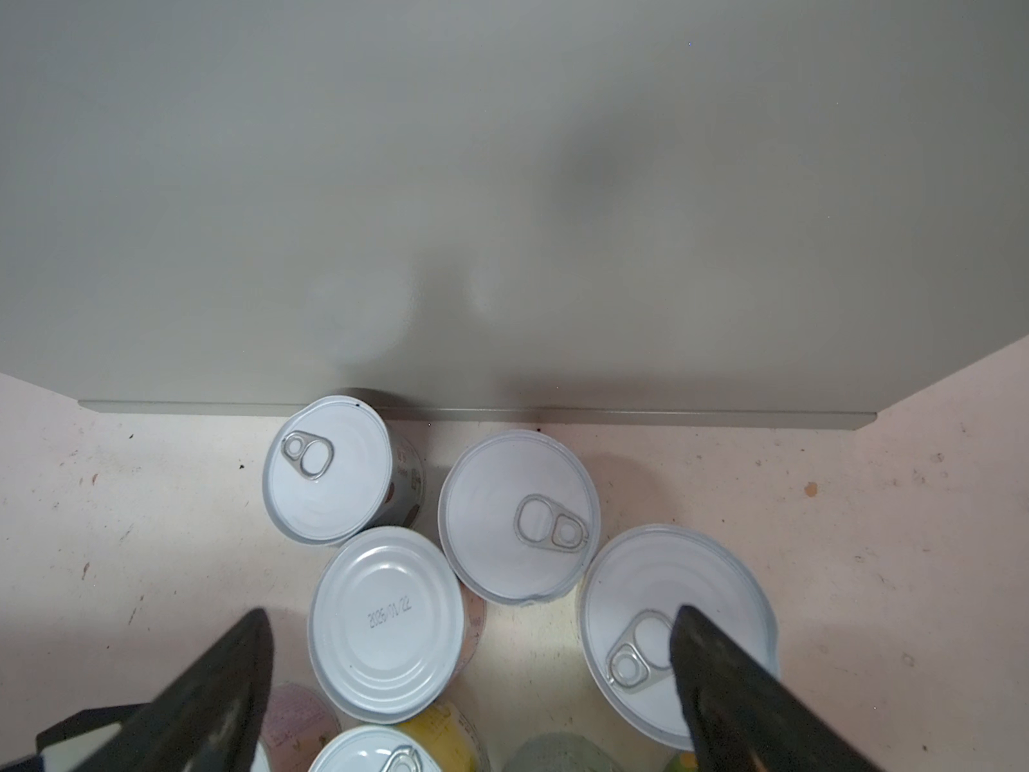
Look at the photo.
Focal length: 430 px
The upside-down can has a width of 74 millimetres.
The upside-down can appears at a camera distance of 198 millimetres.
